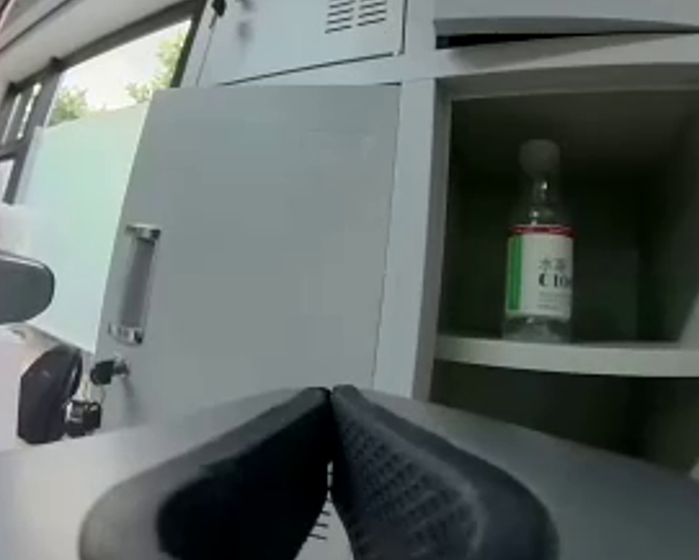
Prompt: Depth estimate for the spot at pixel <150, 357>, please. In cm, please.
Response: about 32.8 cm

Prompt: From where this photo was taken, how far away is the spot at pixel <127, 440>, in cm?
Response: about 7.3 cm

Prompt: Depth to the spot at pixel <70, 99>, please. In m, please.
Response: about 2.172 m

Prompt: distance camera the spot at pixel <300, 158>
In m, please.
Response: about 0.315 m

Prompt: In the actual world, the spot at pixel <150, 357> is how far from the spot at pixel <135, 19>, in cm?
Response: about 248.5 cm

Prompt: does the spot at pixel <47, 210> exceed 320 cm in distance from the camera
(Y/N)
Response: N

